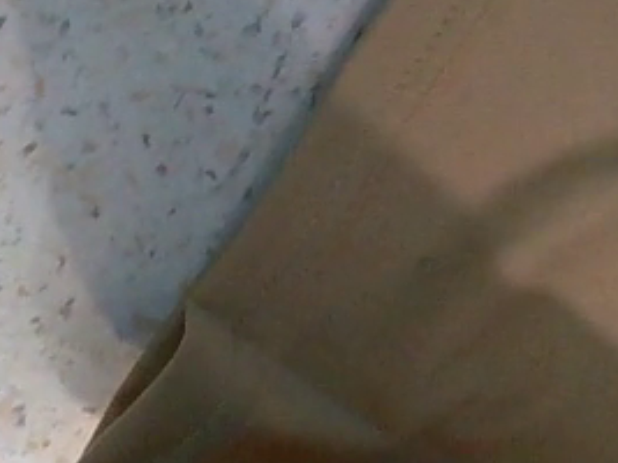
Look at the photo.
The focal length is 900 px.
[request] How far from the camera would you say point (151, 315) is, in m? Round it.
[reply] 0.17
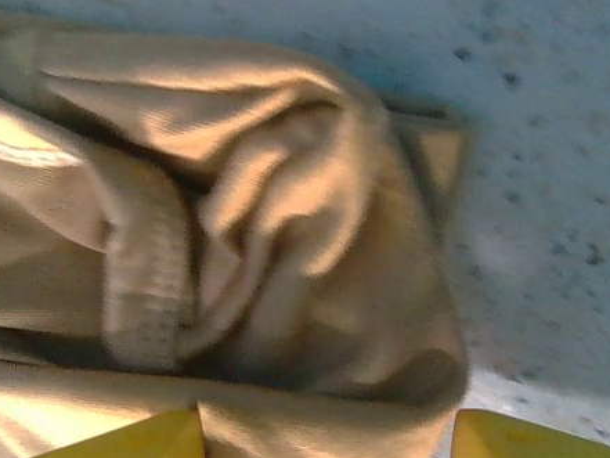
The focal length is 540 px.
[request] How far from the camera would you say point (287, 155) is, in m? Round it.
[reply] 0.09
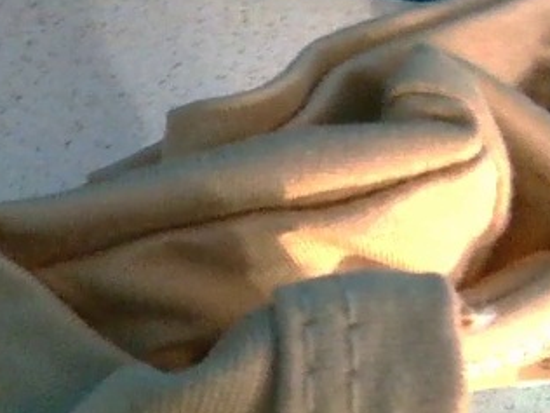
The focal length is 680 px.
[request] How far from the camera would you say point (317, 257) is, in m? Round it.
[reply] 0.09
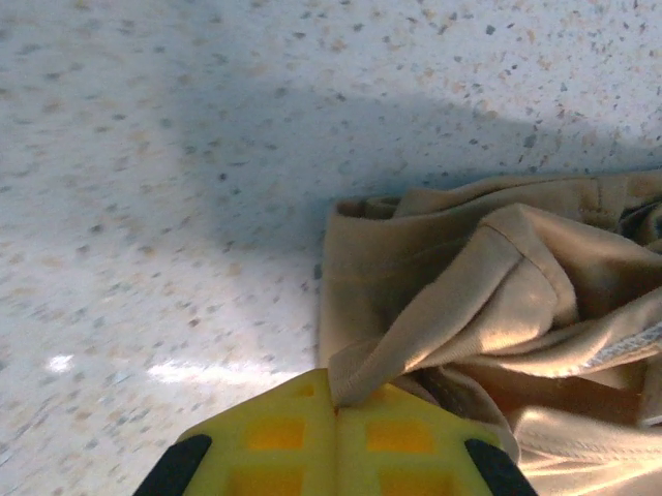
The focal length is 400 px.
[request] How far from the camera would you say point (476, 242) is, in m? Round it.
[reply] 0.10
